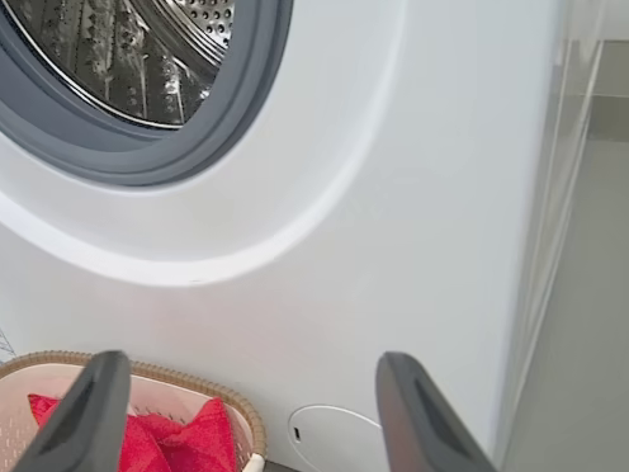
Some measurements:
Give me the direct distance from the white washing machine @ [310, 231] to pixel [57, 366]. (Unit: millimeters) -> About 295 mm.
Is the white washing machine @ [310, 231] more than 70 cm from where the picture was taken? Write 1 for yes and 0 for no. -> 0
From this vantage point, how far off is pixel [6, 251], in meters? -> About 0.525 m.
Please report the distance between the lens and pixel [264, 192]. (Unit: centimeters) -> About 39.3 cm.
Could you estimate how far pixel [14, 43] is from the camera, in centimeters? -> About 48.2 cm.
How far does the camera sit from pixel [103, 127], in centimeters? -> About 47.1 cm.
